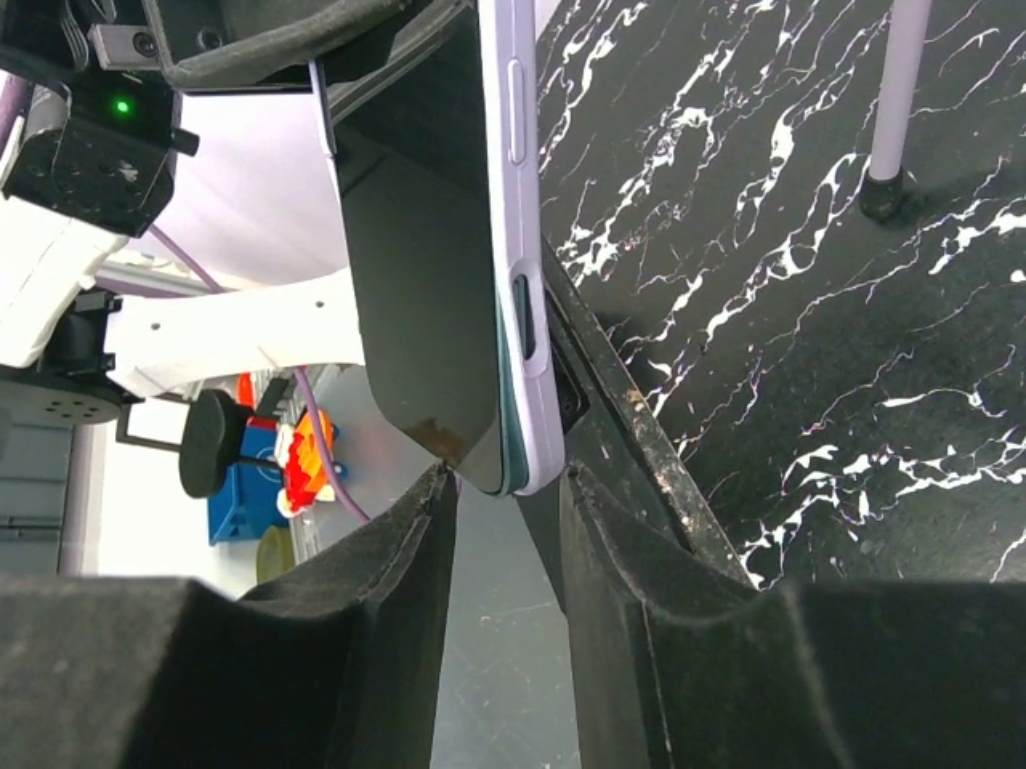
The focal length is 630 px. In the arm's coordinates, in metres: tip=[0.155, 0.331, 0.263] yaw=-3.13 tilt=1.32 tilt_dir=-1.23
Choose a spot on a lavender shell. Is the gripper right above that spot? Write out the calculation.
Lavender shell: at (517, 193)
Where the gripper would land: (512, 475)
Offset right in the picture: about 0.037 m
Offset up in the picture: about 0.047 m
Picture right, in the arm's axes = (cos(yaw), sin(yaw)) = (cos(-3.13), sin(-3.13)) = (-1.000, -0.012)
Picture up, in the arm's axes = (-sin(yaw), cos(yaw)) = (0.012, -1.000)
Move = offset right * picture right + offset up * picture up = 0.037 * (-1.000, -0.012) + 0.047 * (0.012, -1.000) = (-0.036, -0.047) m
New position = tip + move = (0.155, 0.331) + (-0.036, -0.047) = (0.119, 0.284) m
Length of the move = sqrt((-0.036)^2 + (-0.047)^2) = 0.059 m
Lined up (within 0.02 m)? 0.059 >= 0.02, so no
